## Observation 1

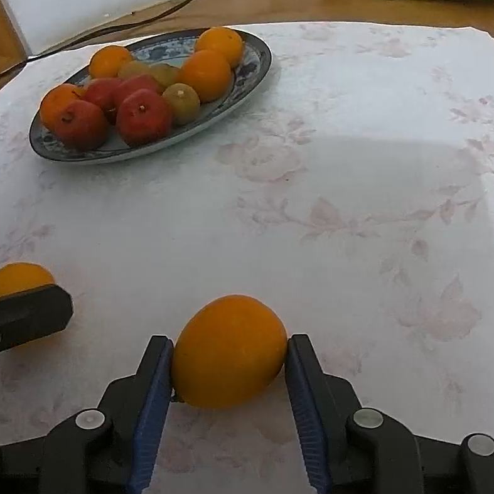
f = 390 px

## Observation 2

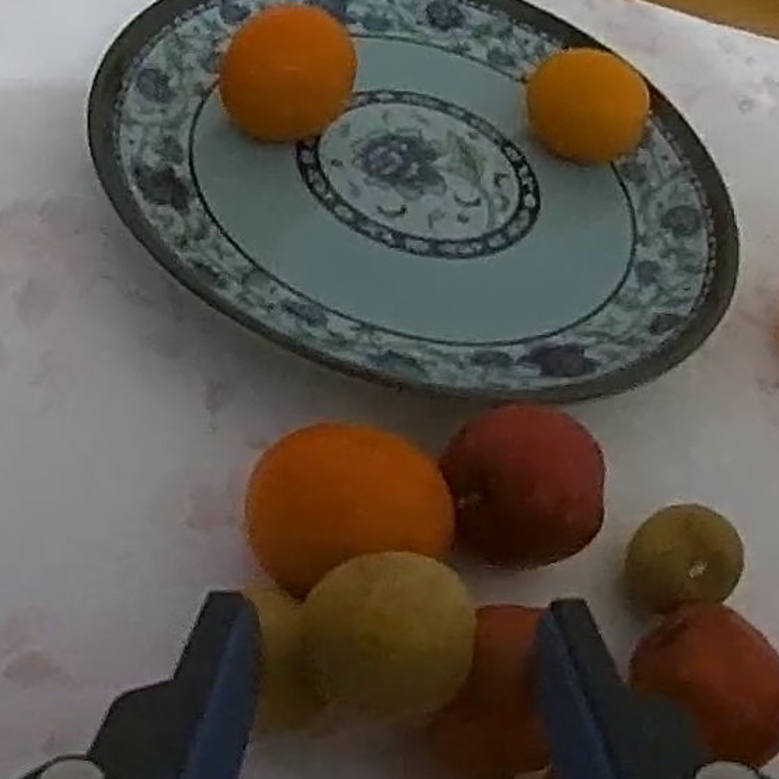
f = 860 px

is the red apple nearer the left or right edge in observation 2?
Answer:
right
